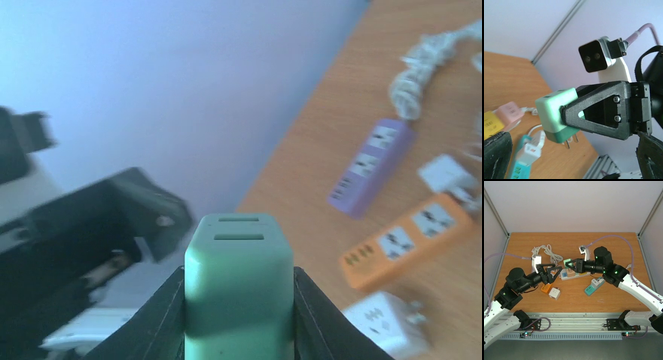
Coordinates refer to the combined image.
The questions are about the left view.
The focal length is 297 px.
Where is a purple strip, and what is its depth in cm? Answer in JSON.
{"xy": [371, 166], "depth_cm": 43.4}
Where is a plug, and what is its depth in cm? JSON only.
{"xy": [446, 174], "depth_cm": 35.1}
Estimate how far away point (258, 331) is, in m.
0.07
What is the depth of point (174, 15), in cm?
56.5
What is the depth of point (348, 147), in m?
0.53
